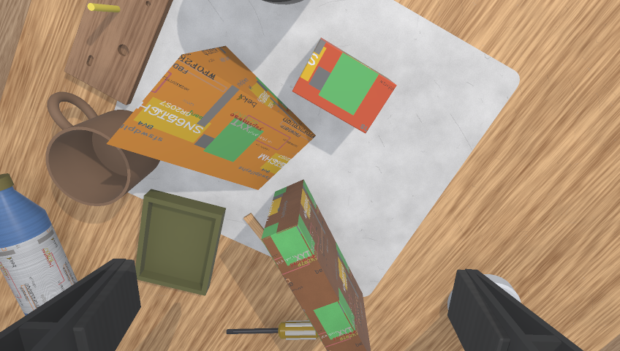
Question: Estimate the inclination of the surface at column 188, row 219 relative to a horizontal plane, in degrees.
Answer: 0

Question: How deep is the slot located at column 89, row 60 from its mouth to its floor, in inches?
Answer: 0.2

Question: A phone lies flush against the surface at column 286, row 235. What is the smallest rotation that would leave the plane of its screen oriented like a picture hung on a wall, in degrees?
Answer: 89

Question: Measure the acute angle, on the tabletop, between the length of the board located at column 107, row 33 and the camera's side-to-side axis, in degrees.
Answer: 59

